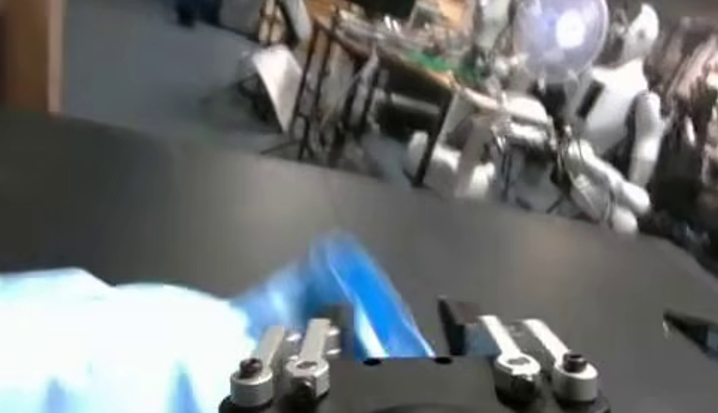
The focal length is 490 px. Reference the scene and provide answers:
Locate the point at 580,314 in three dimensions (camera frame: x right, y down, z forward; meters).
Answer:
(0.223, 0.108, 0.483)

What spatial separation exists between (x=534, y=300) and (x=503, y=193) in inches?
118.78

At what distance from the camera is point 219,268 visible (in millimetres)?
379

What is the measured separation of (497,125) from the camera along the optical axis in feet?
6.937

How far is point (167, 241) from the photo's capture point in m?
0.389

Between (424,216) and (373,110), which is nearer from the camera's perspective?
(424,216)

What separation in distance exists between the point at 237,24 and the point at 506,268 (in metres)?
6.092

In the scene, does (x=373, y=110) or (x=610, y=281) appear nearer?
(x=610, y=281)

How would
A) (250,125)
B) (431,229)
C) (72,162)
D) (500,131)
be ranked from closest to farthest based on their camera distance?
1. (72,162)
2. (431,229)
3. (500,131)
4. (250,125)

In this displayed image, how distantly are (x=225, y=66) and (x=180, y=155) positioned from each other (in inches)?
162.12

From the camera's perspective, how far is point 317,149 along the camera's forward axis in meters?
2.667

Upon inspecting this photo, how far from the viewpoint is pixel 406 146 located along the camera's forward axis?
379.2cm

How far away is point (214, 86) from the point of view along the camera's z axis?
369.4 cm

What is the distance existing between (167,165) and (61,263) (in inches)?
7.20

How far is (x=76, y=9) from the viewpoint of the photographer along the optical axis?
14.722 ft

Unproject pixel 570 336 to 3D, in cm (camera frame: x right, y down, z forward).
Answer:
(19.3, 11.9, 44.0)

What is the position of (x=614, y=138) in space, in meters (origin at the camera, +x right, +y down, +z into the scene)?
(0.999, -0.264, 1.857)

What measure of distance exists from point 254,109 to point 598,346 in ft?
10.792

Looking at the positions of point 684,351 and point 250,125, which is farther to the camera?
point 250,125

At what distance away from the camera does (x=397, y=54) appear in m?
2.062

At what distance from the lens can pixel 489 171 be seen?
3.069 m

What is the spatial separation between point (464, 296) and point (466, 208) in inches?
8.40

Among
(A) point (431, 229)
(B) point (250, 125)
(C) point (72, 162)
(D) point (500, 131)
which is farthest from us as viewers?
(B) point (250, 125)
